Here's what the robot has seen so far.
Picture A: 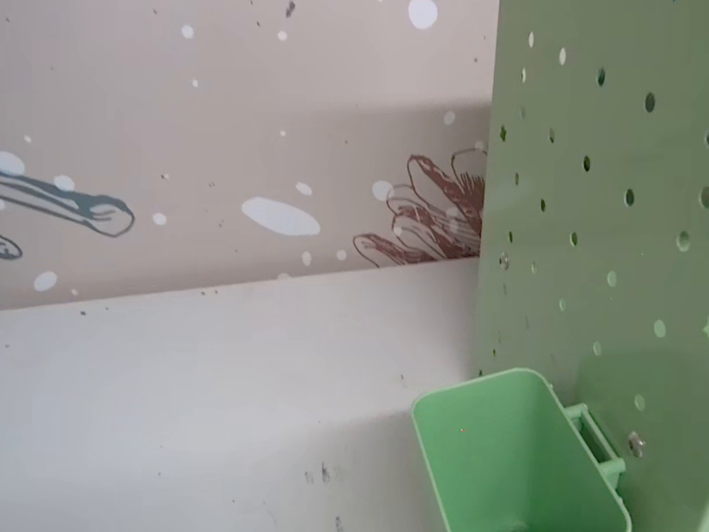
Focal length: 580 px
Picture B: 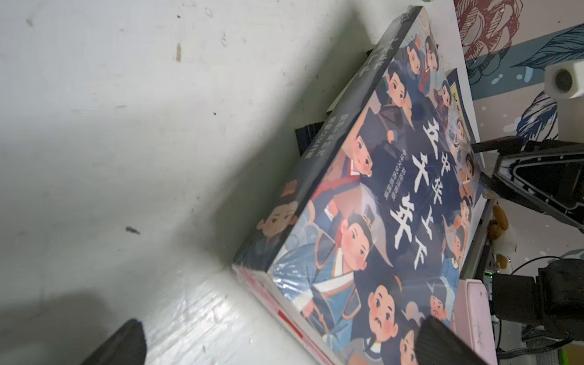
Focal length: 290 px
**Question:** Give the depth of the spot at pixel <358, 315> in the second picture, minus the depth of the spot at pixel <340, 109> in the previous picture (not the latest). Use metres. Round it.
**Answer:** -0.34 metres.

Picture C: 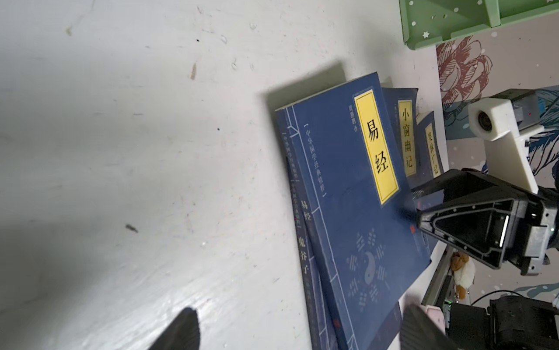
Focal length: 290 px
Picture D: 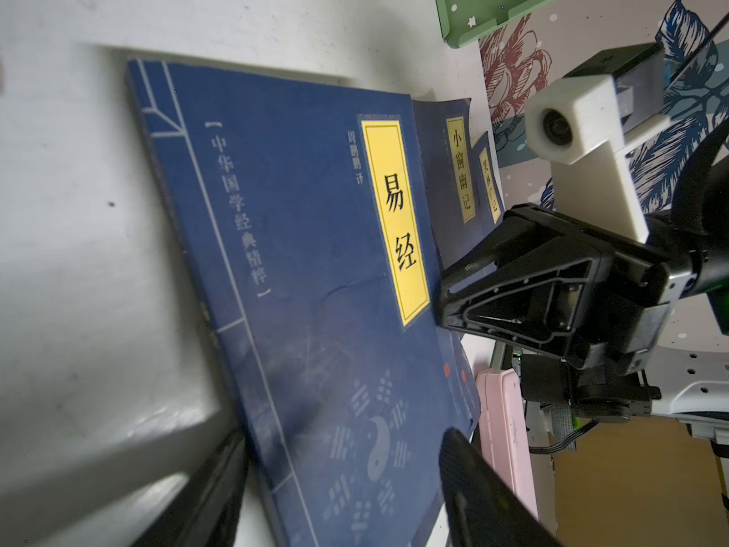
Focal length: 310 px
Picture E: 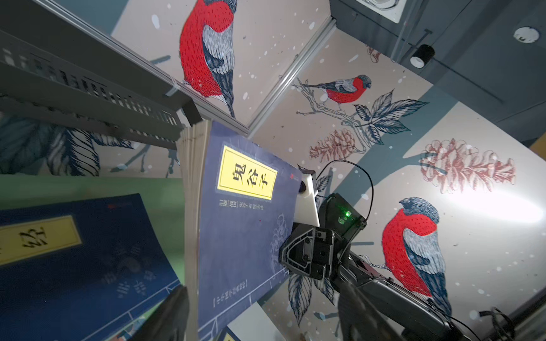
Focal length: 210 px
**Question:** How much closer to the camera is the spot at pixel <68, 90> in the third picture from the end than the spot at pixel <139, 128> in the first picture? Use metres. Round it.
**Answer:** 0.38 metres.

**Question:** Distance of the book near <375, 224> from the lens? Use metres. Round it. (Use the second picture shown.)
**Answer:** 0.17 metres.

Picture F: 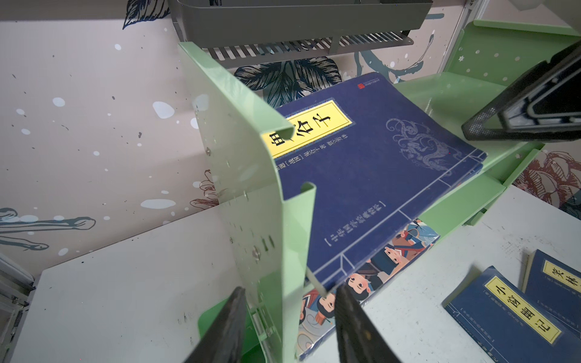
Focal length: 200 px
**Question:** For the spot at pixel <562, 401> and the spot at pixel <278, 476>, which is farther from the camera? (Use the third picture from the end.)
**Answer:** The spot at pixel <562, 401>.

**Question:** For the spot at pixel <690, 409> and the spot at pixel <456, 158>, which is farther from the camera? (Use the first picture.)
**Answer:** The spot at pixel <456, 158>.

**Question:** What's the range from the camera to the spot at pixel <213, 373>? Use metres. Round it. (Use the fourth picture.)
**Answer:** 0.09 metres.

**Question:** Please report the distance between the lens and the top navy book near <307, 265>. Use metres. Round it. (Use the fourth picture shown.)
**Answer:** 0.11 metres.

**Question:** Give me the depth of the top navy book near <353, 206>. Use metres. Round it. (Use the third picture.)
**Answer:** 0.23 metres.

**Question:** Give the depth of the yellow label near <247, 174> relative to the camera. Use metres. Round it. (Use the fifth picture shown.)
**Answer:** 0.18 metres.

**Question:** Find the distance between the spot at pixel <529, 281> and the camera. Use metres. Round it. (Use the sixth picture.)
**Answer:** 0.38 metres.

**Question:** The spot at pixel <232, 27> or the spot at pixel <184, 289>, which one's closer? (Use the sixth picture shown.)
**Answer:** The spot at pixel <232, 27>.

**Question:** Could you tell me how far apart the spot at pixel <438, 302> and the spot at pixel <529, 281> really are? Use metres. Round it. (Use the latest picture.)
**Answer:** 0.18 metres.

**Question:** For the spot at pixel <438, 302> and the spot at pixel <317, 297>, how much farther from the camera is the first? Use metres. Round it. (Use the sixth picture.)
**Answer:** 0.14 metres.

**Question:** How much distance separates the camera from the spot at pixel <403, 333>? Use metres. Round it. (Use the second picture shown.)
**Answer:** 0.18 metres.

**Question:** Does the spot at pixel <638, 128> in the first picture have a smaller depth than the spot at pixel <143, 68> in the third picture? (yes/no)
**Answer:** No.

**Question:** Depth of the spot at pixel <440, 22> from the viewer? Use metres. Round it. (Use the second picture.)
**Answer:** 0.50 metres.

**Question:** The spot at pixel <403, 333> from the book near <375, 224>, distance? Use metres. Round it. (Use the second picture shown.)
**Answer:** 0.07 metres.

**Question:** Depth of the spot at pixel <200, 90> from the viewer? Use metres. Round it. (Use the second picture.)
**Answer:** 0.13 metres.

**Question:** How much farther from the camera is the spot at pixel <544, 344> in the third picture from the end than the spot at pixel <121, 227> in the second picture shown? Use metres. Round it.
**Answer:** 0.09 metres.

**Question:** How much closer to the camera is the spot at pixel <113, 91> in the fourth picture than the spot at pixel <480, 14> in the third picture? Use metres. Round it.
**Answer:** 0.31 metres.

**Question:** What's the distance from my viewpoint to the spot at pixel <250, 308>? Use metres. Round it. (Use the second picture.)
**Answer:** 0.15 metres.

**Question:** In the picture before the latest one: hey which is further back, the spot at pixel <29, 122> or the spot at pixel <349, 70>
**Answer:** The spot at pixel <349, 70>.

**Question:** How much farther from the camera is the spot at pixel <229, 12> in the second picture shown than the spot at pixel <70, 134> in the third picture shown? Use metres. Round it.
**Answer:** 0.04 metres.

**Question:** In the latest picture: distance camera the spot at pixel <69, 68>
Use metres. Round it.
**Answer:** 0.29 metres.

